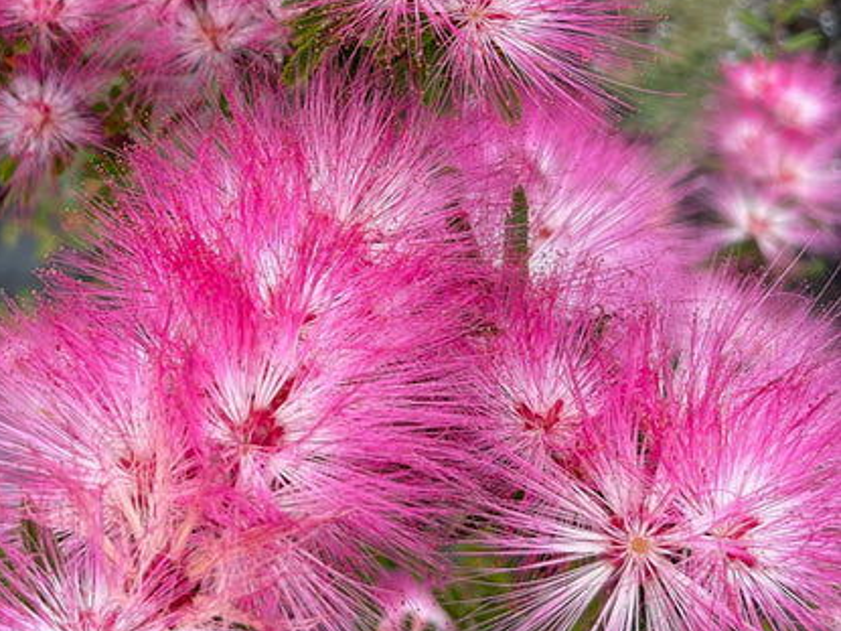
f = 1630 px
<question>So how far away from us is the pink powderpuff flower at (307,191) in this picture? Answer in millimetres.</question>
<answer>Around 271 millimeters.</answer>
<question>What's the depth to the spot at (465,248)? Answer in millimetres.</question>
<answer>It's roughly 280 millimeters from the lens.</answer>
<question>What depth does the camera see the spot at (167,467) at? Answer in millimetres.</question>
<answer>The spot at (167,467) sits about 249 millimeters away.</answer>
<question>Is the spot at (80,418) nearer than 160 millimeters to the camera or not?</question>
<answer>No.</answer>
